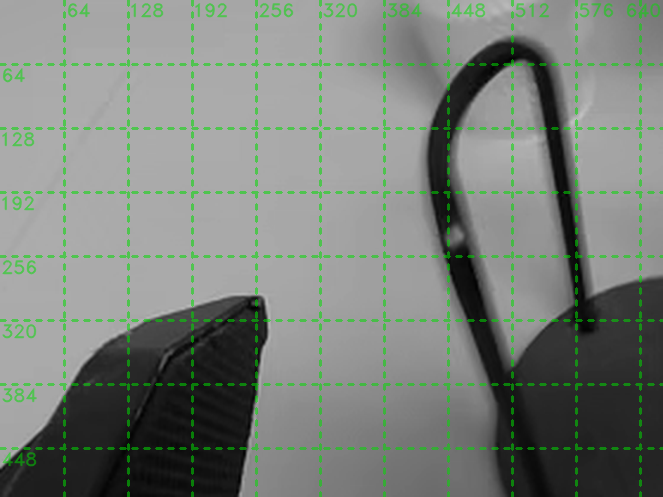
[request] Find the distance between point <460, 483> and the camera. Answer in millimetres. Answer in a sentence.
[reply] The distance between the camera and point <460, 483> comes out to 260 millimetres.
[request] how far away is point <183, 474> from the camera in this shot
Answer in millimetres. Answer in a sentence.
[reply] Point <183, 474> sits 79 millimetres from the camera.
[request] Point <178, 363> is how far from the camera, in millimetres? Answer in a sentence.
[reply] The distance from the camera to point <178, 363> is 80 millimetres.
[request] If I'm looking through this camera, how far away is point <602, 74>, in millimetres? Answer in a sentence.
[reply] The distance from the camera to point <602, 74> is 345 millimetres.
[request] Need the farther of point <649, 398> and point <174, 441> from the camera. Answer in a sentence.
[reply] Of point <649, 398> and point <174, 441>, the camera is farther from point <649, 398>.
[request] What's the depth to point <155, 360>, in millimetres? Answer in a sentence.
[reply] The estimated depth of point <155, 360> from the camera is 78 millimetres.
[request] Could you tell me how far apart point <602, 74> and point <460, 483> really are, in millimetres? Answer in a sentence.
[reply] The actual distance between point <602, 74> and point <460, 483> is close to 171 millimetres.
